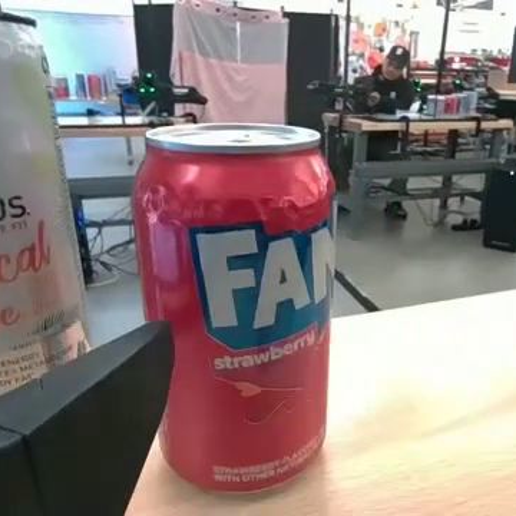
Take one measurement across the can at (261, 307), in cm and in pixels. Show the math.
Physical span ~ 6.0 cm
Edges: (145, 307), (330, 307)
Apparent span = 330 - 145 = 185 px
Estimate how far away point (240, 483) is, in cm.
16.1
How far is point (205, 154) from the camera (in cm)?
12.9
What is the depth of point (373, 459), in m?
0.185
